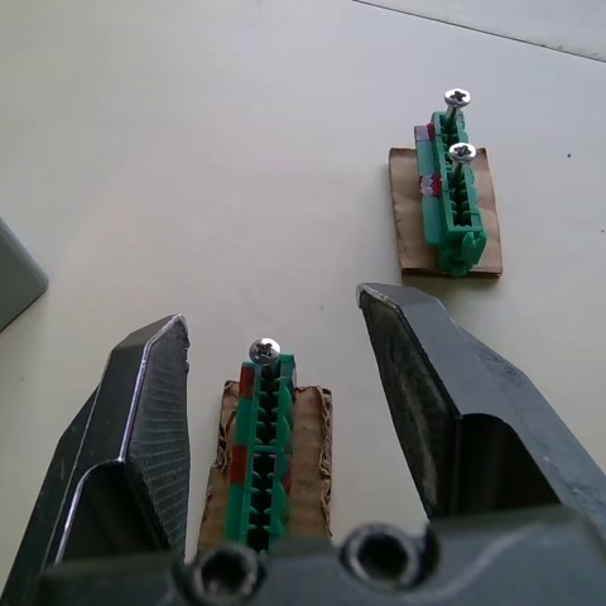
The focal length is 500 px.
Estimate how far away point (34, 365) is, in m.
0.144
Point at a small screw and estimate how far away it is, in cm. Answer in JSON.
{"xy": [264, 352], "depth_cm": 10.8}
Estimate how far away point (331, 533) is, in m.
0.111
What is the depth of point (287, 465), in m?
0.106
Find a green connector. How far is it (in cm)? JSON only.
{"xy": [452, 217], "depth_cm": 12.7}
